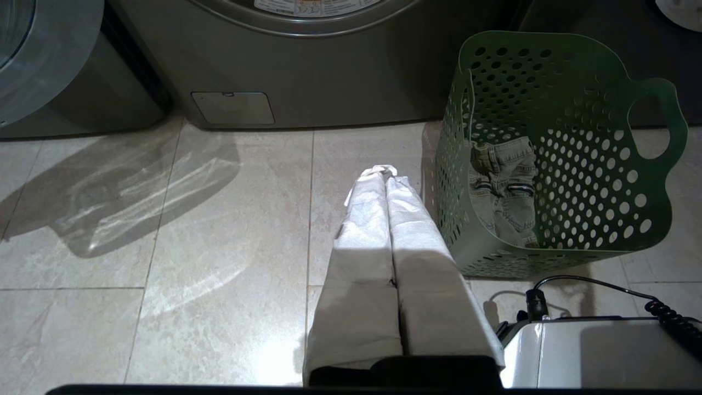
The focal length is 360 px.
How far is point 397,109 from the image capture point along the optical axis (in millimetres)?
819

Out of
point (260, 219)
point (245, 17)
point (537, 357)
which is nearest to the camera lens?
point (537, 357)

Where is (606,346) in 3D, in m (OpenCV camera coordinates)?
(0.322, 0.184, 0.438)

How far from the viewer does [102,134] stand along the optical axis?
85.8cm

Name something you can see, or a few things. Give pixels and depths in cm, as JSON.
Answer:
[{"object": "tile floor", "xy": [164, 219], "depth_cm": 77.3}]

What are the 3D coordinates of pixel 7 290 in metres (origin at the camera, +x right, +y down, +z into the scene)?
(-0.692, 0.183, 0.709)

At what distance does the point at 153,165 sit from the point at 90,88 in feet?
0.645

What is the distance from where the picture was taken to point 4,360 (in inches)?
25.81

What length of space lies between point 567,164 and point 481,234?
339mm

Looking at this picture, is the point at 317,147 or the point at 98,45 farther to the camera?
the point at 317,147

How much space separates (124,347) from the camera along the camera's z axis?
665mm

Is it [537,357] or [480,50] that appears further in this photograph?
[480,50]

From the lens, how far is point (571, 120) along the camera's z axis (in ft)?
2.171

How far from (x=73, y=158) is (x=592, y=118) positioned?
3.619ft

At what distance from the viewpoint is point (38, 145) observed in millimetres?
847

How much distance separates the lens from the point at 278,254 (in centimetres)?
74.3

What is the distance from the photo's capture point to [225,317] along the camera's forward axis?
27.11 inches

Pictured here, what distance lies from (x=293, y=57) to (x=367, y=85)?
0.164 meters
